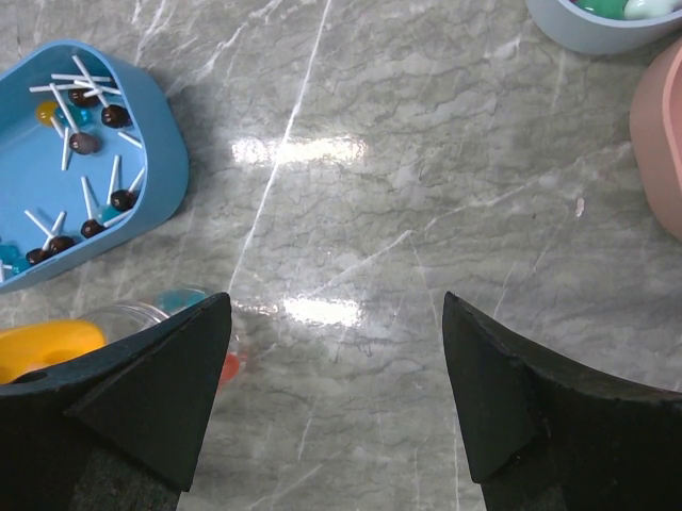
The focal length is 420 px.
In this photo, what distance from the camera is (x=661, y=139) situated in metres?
0.157

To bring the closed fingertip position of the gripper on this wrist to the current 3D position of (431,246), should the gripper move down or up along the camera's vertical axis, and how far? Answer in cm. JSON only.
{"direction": "up", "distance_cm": 2.2}

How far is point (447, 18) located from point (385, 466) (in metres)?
0.248

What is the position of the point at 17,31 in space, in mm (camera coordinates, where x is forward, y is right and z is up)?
(268, -213, 143)

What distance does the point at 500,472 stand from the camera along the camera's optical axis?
0.091 meters

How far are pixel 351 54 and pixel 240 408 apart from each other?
0.722 feet

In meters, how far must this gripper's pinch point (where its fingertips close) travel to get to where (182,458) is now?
0.066

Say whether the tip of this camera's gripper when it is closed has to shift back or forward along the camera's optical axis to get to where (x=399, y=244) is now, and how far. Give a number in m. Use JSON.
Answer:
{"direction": "forward", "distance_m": 0.077}

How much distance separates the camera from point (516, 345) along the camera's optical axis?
9.8cm

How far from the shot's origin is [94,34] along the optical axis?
25.4cm

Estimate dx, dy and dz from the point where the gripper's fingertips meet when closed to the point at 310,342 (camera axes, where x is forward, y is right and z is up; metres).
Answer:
(0.099, -0.017, -0.034)

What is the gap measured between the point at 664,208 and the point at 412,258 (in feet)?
0.369

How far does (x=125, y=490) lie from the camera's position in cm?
8.3

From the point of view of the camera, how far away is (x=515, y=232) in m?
0.211

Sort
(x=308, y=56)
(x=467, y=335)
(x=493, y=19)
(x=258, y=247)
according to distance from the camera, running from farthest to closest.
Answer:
(x=258, y=247)
(x=308, y=56)
(x=493, y=19)
(x=467, y=335)

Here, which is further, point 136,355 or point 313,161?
point 313,161

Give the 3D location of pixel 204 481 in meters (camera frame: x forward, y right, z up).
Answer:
(0.282, -0.098, -0.155)

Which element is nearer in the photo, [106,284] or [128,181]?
[128,181]

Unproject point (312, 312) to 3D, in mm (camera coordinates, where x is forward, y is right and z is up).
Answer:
(245, -21, -34)

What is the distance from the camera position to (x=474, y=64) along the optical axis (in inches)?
8.06

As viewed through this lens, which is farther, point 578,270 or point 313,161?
point 313,161

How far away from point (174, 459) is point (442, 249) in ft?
0.522

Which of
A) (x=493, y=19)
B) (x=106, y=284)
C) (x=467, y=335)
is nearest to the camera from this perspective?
(x=467, y=335)

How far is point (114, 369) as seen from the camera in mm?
82

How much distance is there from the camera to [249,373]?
26.1 centimetres

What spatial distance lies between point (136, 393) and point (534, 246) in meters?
0.188

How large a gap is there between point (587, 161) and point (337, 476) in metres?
0.226
